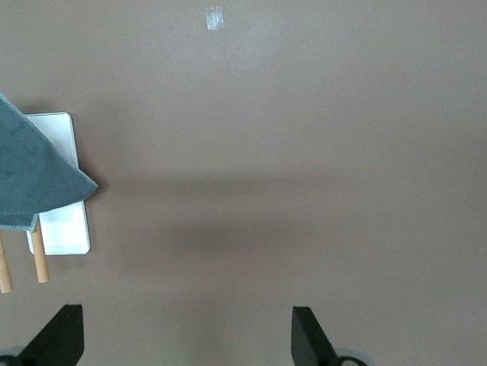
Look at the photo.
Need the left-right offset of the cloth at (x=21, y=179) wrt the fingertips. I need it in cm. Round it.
24 to the left
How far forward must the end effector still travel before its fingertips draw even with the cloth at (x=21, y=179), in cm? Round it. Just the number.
30
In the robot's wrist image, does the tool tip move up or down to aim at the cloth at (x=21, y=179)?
up
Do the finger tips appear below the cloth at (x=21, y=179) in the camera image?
yes
